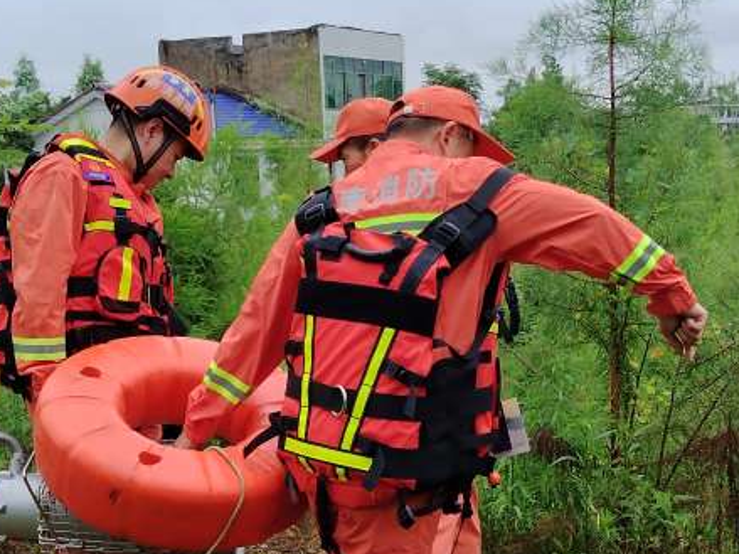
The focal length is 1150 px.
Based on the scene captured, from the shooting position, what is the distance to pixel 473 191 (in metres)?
3.11

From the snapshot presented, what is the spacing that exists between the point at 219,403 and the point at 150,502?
38 centimetres

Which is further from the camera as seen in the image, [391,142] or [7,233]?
[7,233]

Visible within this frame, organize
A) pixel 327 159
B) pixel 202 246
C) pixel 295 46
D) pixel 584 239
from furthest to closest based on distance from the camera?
pixel 295 46, pixel 202 246, pixel 327 159, pixel 584 239

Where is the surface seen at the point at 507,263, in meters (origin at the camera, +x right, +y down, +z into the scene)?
(0.39, -0.03, 3.22)

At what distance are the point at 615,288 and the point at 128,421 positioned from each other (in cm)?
216

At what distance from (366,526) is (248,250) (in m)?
5.02

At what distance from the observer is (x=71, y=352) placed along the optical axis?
4157 millimetres

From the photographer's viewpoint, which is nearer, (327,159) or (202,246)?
(327,159)

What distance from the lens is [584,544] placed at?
189 inches

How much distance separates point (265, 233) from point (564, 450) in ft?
11.3

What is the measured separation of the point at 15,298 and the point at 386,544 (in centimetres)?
169

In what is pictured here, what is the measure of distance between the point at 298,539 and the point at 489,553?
108 centimetres

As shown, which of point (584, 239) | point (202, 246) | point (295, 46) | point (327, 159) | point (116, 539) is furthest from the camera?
point (295, 46)

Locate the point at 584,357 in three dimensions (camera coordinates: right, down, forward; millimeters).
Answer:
(967, 365, 5129)

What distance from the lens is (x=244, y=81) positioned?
35.8 metres

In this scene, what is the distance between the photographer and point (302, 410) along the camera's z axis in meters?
3.14

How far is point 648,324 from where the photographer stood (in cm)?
509

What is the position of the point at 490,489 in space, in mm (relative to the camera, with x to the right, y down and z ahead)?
(548, 958, 5106)

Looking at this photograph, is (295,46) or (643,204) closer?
(643,204)

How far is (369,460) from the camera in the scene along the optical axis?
9.76 feet

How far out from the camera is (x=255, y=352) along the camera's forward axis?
11.3 ft

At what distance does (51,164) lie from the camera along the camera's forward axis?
397cm
